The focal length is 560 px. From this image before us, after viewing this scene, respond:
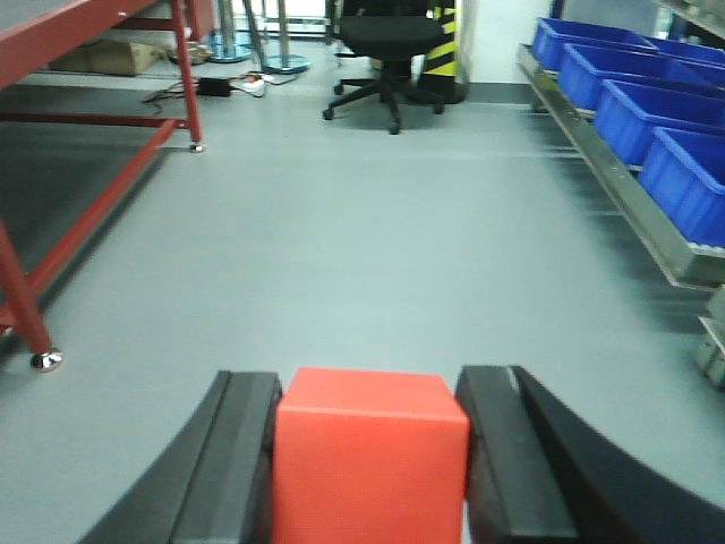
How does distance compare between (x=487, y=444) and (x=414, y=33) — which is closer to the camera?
(x=487, y=444)

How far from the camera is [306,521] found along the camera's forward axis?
0.10 metres

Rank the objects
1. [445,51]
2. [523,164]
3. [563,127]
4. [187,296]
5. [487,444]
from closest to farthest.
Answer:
[487,444] < [187,296] < [563,127] < [523,164] < [445,51]

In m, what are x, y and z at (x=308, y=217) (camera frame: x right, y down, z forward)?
(-0.205, -0.128, 2.094)

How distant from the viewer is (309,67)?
3.57 metres

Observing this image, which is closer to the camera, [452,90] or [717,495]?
[717,495]

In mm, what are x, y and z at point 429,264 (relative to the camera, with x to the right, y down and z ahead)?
(224, 46, 1861)

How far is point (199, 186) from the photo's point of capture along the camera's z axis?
89.80 inches

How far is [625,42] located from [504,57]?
587mm

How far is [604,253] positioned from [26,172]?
7.564ft

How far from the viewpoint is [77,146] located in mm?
2556

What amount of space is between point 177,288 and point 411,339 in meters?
0.75

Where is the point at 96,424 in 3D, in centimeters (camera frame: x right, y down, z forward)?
(-63.3, 41.3, 132.9)

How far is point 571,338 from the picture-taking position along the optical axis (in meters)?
1.58

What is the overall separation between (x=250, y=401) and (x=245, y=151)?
2.56 m

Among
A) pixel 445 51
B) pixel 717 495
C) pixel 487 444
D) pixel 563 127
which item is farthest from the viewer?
pixel 445 51

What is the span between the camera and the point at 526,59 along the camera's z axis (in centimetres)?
269.0

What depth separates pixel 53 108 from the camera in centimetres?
298.1

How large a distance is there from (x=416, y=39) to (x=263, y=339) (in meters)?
1.64

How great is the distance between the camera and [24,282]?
1354mm

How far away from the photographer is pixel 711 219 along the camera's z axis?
1310 millimetres

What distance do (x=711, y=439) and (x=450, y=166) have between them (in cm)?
147.3

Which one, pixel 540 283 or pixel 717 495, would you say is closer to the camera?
pixel 717 495
